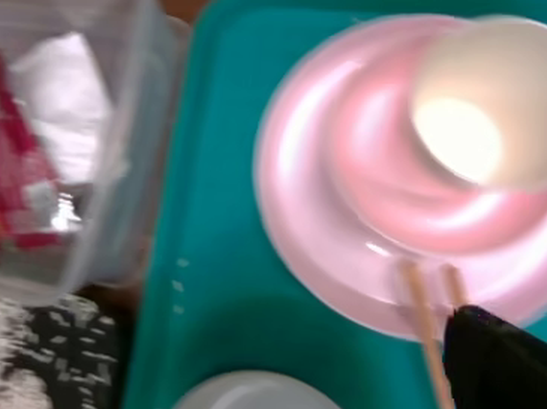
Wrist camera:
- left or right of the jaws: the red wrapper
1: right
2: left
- 2
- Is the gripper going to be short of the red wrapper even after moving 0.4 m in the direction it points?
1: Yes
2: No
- 2
